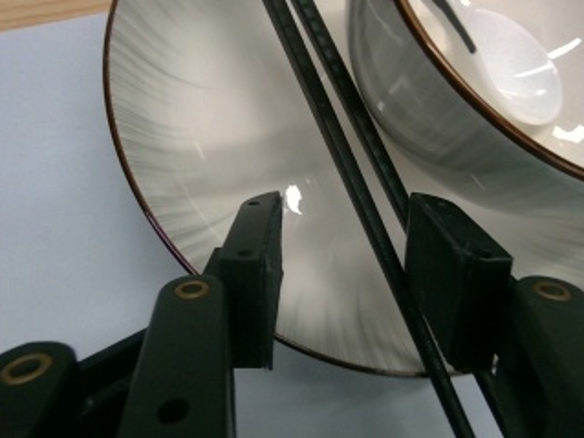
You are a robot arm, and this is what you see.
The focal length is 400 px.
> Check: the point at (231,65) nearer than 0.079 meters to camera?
no
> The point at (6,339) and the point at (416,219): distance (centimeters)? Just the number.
12.1
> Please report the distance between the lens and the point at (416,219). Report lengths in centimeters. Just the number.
8.7
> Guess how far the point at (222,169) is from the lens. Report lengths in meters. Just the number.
0.130
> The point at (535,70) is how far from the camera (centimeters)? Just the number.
13.9
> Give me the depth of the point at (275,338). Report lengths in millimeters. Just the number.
100
